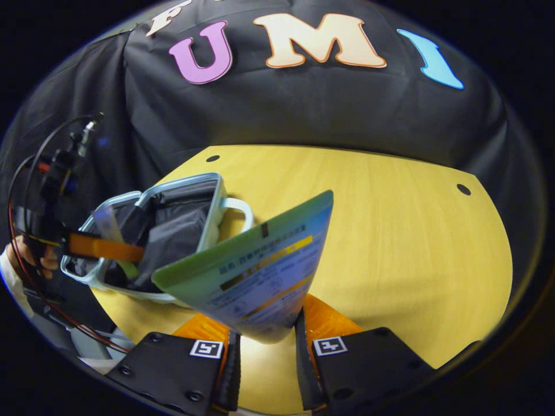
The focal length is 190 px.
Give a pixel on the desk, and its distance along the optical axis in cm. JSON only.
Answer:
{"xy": [405, 242], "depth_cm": 27.2}

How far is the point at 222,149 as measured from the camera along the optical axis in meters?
0.709

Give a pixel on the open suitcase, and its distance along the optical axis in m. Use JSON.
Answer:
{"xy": [211, 231], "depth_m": 0.292}

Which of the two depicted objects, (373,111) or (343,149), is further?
(343,149)

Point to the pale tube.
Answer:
(106,226)

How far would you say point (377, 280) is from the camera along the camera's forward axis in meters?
0.230

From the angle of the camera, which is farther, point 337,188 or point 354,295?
point 337,188

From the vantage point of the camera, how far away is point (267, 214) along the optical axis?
375 millimetres

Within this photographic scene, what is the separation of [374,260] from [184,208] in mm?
419

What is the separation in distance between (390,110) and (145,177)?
1319mm

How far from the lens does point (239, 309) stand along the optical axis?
61 mm

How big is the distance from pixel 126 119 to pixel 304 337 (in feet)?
4.289

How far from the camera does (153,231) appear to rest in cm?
36.0

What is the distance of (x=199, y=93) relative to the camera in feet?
1.879

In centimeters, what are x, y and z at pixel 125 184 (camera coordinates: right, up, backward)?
(-92.4, 17.7, -84.4)

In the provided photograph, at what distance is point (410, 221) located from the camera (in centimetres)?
30.8

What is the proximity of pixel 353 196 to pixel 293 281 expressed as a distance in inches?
14.25

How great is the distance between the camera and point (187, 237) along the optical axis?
33.2 centimetres

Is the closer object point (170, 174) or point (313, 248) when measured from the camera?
point (313, 248)

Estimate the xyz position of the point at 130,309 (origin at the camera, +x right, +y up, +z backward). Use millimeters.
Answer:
(-284, -225, -220)
